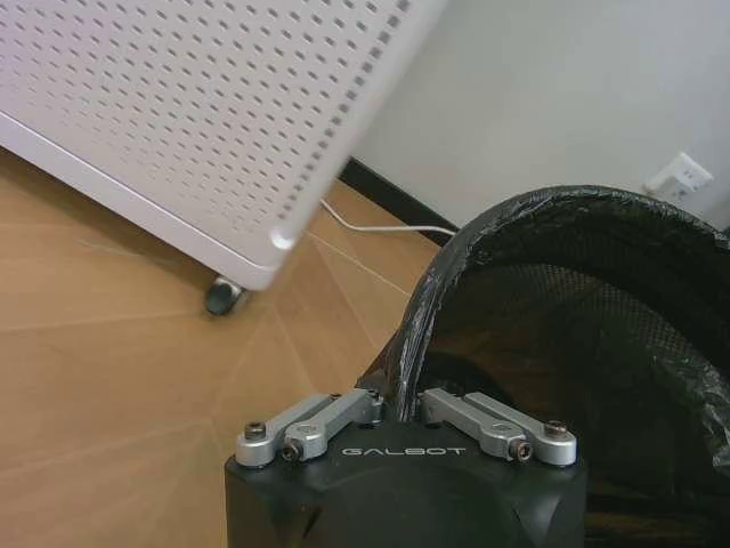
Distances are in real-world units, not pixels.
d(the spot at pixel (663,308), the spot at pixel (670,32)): 69.8cm
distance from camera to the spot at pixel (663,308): 27.2cm
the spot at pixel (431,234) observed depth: 101.0cm
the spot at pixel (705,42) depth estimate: 73.0cm
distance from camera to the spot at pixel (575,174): 88.5cm
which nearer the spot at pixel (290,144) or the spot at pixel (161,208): the spot at pixel (290,144)
